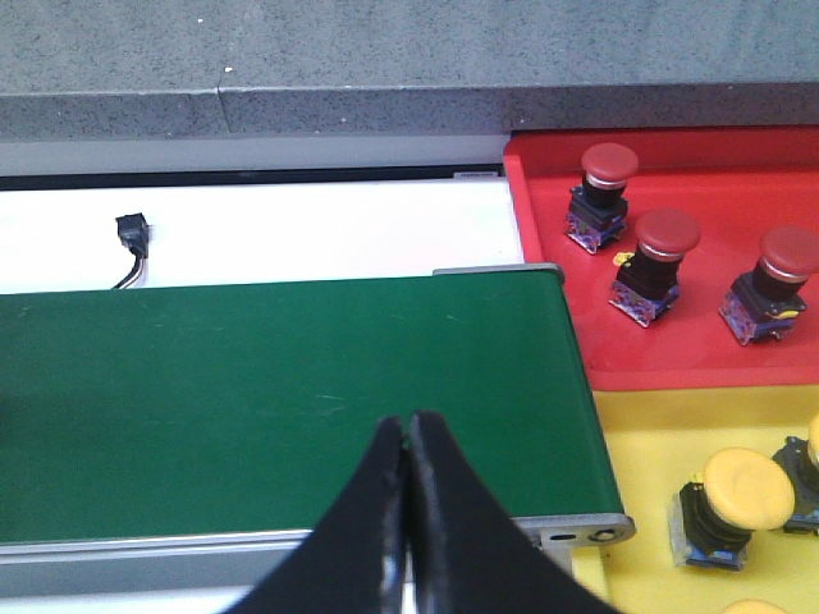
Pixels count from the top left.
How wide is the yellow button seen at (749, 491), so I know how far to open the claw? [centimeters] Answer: 3.7 cm.
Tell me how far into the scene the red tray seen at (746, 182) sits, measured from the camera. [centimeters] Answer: 52.4 cm.
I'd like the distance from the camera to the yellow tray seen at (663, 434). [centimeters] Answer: 37.9 cm.
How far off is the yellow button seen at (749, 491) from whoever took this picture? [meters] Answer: 0.280 m.
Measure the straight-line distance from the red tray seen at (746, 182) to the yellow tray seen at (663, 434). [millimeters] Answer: 260 mm.
